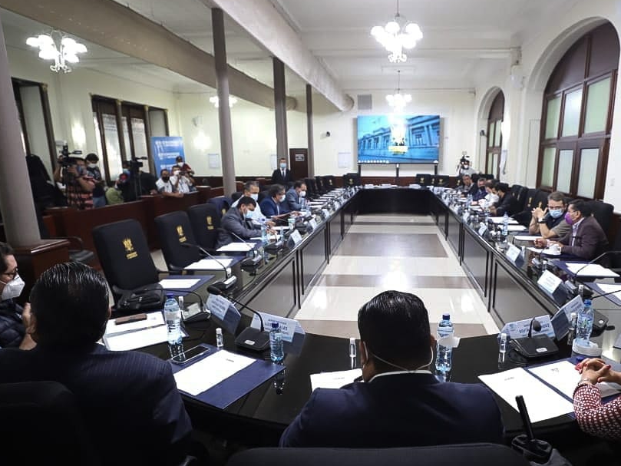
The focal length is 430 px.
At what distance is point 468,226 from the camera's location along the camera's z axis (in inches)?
187

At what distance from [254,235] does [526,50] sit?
5903 millimetres

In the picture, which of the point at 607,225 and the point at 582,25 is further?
the point at 582,25

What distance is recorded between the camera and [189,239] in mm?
3622

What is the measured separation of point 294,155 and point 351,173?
196cm

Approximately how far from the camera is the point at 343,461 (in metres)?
0.57

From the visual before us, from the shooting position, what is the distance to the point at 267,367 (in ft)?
5.06

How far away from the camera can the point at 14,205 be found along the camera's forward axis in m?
3.11

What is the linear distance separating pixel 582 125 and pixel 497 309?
11.6 feet

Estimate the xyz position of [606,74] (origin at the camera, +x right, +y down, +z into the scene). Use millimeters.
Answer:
(3498, -1886, 4807)

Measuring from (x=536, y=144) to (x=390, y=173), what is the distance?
6023 millimetres

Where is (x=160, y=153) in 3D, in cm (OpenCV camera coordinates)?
(-336, -177, 1056)

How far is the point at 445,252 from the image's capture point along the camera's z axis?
6088 mm

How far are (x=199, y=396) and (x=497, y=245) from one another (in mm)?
3022

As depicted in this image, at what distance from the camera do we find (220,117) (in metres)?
5.77

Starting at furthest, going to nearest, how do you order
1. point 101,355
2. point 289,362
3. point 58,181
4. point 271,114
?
point 271,114 → point 58,181 → point 289,362 → point 101,355

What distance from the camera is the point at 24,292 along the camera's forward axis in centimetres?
324

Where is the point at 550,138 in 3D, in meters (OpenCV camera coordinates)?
(3.99, -1.57, 6.79)

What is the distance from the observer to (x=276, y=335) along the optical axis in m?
1.61

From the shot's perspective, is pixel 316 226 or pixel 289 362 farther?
pixel 316 226

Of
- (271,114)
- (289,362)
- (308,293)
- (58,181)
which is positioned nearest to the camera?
(289,362)

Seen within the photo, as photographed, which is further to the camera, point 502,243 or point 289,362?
point 502,243

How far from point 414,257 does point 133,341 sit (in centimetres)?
450
